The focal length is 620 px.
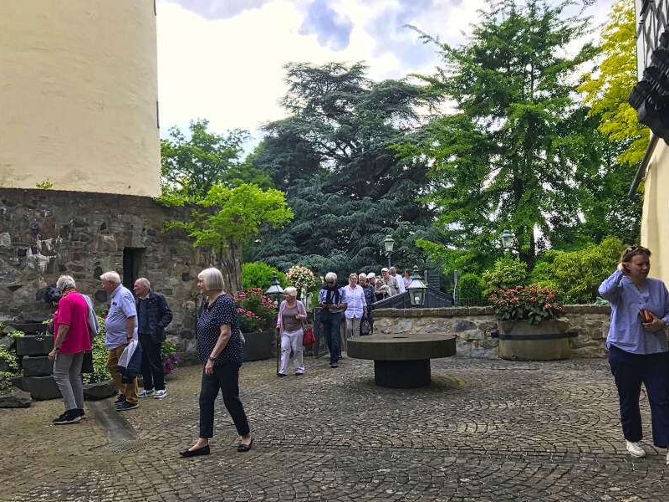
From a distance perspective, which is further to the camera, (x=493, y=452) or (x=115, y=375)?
(x=115, y=375)

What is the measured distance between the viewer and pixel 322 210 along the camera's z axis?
30.2m

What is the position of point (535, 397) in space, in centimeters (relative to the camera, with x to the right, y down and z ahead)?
(253, 185, 786)

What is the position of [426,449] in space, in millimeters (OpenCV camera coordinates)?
(832, 1790, 5607)

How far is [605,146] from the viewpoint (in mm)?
23325

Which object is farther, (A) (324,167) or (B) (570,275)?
(A) (324,167)

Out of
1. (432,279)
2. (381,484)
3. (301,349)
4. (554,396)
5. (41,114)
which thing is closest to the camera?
(381,484)

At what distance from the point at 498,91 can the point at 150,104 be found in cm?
1188

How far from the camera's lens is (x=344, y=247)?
99.1 ft

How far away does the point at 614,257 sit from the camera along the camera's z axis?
15.6 metres

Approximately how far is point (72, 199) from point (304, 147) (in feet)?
70.7

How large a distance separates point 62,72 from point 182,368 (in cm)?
699

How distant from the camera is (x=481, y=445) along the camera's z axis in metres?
5.69

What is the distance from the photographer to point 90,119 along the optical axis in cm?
1385

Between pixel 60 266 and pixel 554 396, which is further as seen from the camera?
pixel 60 266

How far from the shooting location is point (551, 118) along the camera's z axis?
19761mm

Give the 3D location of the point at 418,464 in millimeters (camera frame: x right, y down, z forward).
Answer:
(697, 1773, 5159)

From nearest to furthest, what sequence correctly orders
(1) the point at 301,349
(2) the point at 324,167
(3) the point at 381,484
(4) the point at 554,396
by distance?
(3) the point at 381,484 < (4) the point at 554,396 < (1) the point at 301,349 < (2) the point at 324,167

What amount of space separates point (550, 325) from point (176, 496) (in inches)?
331

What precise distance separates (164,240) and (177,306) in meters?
1.39

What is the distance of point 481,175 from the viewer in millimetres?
21343

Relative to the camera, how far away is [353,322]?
13.0 meters

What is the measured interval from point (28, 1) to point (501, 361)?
12.2 metres
